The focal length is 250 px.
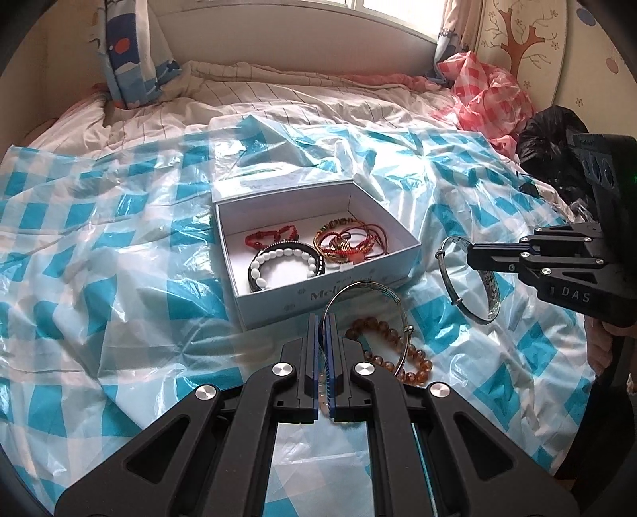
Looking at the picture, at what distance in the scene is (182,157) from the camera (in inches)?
15.86

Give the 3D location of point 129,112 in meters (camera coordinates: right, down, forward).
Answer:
(-0.583, -0.458, 0.492)

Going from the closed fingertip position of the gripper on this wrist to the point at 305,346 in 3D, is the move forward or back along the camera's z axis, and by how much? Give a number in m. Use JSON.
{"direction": "back", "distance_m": 0.034}

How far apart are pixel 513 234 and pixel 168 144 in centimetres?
68.6

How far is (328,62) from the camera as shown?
0.828 meters

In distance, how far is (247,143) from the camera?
0.435 m

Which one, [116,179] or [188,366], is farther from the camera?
[116,179]

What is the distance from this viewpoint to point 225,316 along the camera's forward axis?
7.92 inches

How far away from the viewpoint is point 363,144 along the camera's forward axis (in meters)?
0.482

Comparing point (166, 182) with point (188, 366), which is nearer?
point (188, 366)

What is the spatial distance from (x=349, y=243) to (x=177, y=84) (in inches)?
35.06

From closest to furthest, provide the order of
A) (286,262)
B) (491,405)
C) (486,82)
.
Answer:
(491,405), (286,262), (486,82)

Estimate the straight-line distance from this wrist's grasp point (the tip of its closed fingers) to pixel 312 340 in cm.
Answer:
3.1

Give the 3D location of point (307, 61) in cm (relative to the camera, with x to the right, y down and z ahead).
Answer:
(-4.1, -84.6, 79.8)

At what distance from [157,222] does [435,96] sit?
1.214m

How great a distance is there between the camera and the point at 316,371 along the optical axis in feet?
0.266

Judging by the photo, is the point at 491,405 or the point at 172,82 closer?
the point at 491,405

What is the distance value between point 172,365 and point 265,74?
3.190ft

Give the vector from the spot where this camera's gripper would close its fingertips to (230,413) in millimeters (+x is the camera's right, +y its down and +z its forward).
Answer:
(-28, 15, -66)

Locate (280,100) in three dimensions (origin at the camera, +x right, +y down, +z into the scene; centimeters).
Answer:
(-10.8, -47.7, 62.1)

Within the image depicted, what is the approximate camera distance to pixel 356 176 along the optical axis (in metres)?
0.380

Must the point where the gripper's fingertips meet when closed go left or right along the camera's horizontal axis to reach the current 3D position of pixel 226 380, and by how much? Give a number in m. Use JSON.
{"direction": "left", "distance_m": 0.070}

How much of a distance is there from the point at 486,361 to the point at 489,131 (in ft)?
3.220

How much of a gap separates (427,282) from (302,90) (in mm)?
779

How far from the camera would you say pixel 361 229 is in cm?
30.8

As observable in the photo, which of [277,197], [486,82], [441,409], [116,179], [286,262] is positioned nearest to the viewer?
[441,409]

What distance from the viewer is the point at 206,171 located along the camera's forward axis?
384 millimetres
